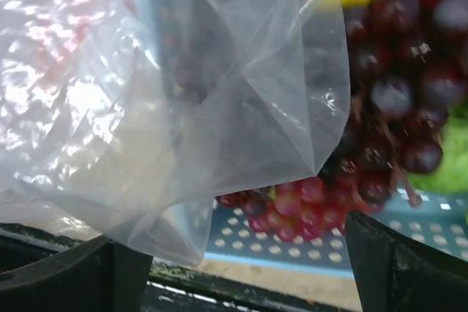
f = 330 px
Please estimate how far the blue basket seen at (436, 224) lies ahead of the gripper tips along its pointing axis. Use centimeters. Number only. 5.4
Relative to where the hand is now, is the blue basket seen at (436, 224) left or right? right
